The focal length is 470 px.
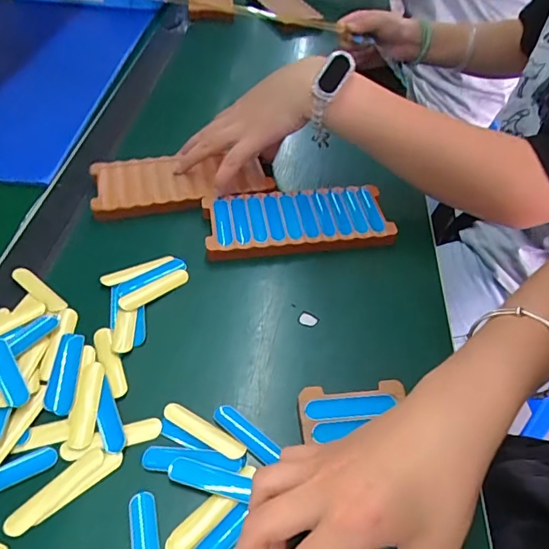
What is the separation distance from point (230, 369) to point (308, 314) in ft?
0.260

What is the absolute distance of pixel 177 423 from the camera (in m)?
0.316

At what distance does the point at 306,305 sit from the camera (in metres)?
0.392

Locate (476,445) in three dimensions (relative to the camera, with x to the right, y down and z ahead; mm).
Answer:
(100, 85, 229)

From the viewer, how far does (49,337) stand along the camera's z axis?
0.355m

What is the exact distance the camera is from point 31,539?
27.1 cm

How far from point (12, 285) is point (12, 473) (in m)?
0.159

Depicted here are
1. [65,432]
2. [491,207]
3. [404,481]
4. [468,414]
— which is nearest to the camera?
[404,481]

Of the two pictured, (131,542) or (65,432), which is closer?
(131,542)

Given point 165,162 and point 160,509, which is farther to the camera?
point 165,162

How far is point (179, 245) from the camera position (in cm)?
42.8

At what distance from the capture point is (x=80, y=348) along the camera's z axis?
1.158 feet

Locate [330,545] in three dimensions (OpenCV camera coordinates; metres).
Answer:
(0.025, 0.120, 0.207)

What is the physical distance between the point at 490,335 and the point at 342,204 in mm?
214

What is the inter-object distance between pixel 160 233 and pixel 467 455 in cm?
31.6

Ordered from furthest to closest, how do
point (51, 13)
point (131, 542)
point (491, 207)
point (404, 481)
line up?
point (51, 13)
point (491, 207)
point (131, 542)
point (404, 481)

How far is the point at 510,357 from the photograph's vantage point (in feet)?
0.865

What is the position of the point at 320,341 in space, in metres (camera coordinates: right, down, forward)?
(0.037, 0.053, 0.371)

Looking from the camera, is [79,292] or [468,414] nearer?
[468,414]

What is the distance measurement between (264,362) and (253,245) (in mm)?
111

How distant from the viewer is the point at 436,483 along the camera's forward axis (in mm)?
220

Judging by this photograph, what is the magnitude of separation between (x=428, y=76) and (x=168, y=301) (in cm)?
77.0

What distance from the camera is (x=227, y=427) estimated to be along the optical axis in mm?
318
